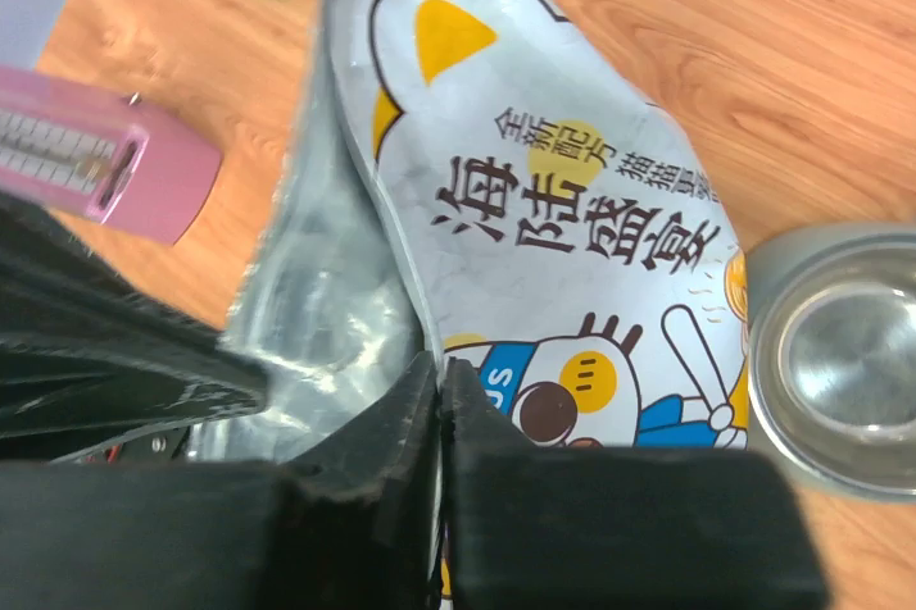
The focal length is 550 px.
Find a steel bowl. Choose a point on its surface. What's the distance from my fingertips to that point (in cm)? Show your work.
Where the fingertips would meet: at (443, 366), depth ≈ 14.9 cm
Steel bowl: at (883, 367), depth ≈ 30.4 cm
Ahead = object depth − fingertip depth = 30.4 − 14.9 = 15.5 cm
Right of the fingertips ≈ 23.9 cm
Down from the fingertips ≈ 2.0 cm
Distance = √(ahead² + right² + down²) = √(15.5² + 23.9² + 2.0²) = 28.6 cm
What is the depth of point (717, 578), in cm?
3.0
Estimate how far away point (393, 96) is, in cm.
14.5
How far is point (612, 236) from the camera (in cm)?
18.7
